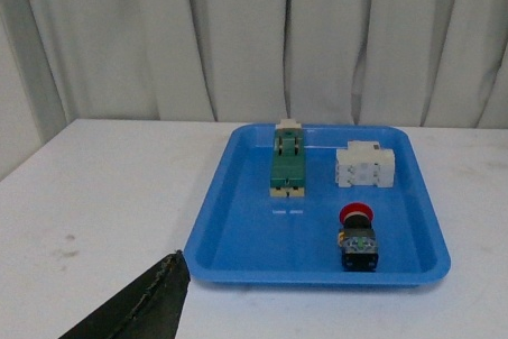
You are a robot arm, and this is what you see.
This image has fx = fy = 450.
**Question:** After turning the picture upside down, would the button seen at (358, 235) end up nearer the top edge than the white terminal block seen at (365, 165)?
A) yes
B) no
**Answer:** A

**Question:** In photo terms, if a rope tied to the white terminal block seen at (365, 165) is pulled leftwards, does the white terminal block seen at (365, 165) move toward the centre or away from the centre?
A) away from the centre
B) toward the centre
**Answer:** B

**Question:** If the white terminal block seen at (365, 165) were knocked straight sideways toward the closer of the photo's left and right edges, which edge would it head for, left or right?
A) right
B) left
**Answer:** A

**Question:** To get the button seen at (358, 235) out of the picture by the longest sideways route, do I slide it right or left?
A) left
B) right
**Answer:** A

